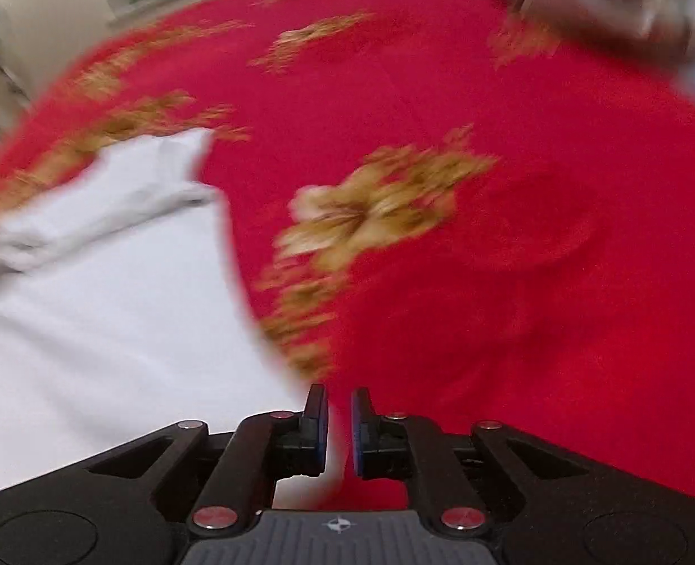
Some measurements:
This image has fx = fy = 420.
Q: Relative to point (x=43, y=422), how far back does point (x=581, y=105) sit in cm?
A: 18.0
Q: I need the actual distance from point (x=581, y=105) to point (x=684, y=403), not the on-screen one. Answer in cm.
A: 40.5
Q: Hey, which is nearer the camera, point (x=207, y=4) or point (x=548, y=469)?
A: point (x=548, y=469)
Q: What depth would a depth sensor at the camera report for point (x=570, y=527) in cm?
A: 4.9
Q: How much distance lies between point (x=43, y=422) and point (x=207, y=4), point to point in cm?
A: 152.3
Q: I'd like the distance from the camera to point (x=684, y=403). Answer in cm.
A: 21.8
